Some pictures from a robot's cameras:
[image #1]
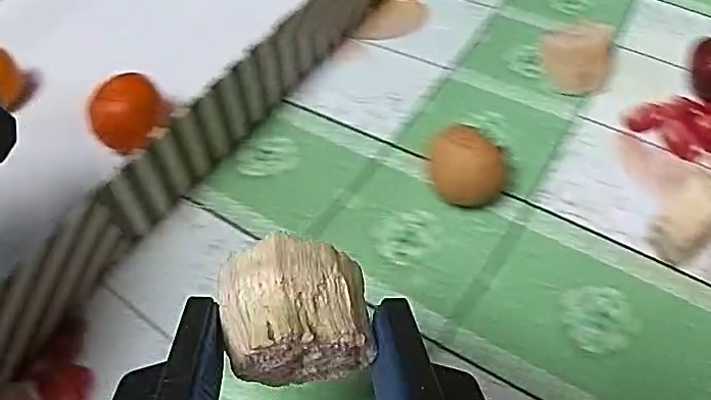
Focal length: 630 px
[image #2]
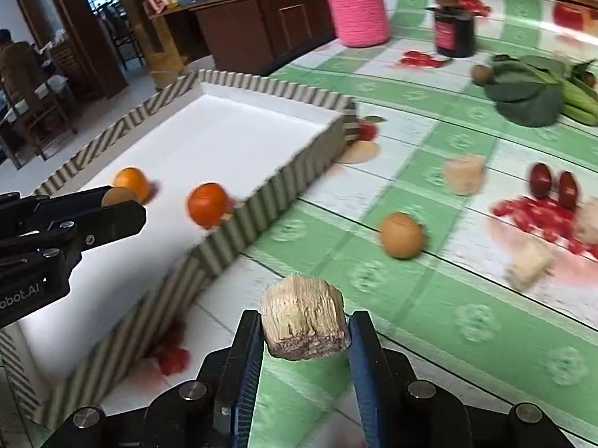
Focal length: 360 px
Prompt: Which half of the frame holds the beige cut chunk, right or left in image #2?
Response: right

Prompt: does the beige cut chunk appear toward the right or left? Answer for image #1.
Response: right

